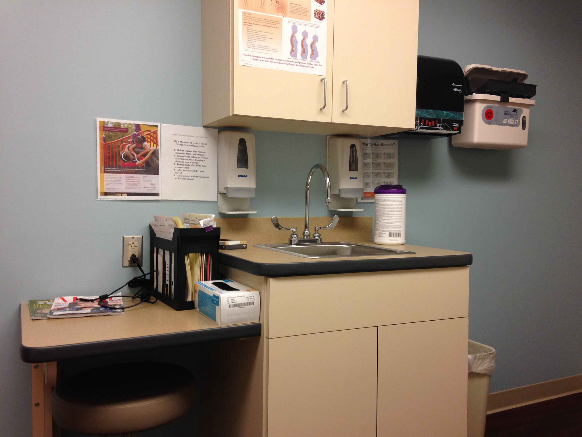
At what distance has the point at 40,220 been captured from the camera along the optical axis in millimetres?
1637

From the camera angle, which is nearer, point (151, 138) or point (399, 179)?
point (151, 138)

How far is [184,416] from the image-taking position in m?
1.92

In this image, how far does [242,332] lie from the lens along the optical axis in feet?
4.45

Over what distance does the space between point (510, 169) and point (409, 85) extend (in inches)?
44.2

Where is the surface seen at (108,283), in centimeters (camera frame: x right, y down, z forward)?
(-70, 25, 175)

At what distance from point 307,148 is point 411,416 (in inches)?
47.0

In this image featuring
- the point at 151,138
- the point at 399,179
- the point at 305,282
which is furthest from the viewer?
the point at 399,179

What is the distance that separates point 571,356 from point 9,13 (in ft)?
11.2

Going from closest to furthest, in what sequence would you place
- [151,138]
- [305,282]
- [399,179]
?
[305,282] < [151,138] < [399,179]

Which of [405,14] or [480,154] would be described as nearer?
[405,14]

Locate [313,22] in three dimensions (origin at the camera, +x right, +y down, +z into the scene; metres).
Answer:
(0.08, -0.72, 1.68)

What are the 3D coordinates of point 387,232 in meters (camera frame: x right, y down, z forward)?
(0.42, 0.06, 2.00)

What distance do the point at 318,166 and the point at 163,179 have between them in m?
0.65

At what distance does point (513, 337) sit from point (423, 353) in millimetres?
1368

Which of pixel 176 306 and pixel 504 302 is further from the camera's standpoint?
pixel 504 302

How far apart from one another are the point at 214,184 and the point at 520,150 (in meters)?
1.83

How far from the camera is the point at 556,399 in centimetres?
280

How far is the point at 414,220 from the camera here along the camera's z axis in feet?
7.87

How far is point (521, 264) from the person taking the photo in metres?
2.69

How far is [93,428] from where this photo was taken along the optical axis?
3.95 feet

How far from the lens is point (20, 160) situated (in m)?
1.60

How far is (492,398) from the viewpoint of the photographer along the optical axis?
8.52 feet
